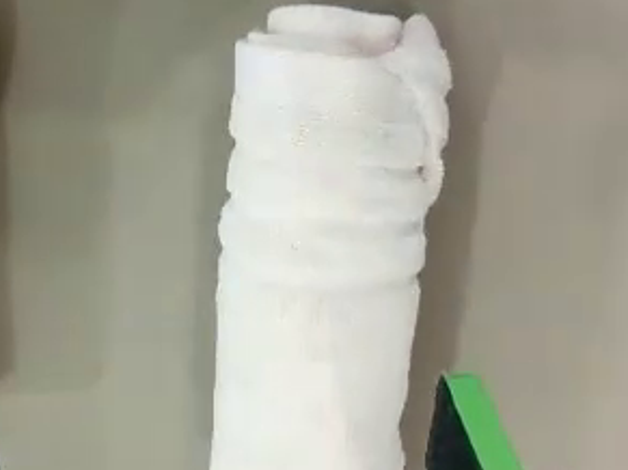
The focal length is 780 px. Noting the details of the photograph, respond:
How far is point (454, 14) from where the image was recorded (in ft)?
0.941

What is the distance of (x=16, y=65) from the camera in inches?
13.77

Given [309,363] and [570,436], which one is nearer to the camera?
[309,363]

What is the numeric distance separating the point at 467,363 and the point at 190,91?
0.525ft

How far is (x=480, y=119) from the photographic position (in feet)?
0.957

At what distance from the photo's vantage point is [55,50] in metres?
0.342

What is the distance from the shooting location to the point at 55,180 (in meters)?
0.354

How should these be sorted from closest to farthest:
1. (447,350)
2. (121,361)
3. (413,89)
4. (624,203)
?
1. (413,89)
2. (624,203)
3. (447,350)
4. (121,361)

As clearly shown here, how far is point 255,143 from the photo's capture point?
0.832 feet

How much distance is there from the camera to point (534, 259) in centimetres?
29.5

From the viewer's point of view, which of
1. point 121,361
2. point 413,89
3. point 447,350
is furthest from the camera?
point 121,361

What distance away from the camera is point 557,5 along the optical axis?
27.5 cm

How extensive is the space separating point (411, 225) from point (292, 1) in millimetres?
107

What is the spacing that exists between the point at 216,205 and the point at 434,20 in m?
0.119

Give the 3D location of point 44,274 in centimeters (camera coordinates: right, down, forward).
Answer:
(-13.0, 2.0, 36.5)

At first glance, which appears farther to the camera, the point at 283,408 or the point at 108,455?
the point at 108,455

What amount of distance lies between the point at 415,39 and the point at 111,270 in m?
0.180

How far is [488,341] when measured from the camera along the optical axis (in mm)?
306

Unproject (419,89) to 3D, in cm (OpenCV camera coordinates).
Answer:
(3.4, -4.6, 24.9)

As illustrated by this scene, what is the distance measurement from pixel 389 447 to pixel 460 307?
64 millimetres

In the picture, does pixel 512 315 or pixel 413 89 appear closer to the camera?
pixel 413 89

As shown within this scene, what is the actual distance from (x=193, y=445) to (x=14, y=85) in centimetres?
19.2

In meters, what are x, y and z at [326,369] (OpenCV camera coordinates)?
(0.005, 0.045, 0.260)
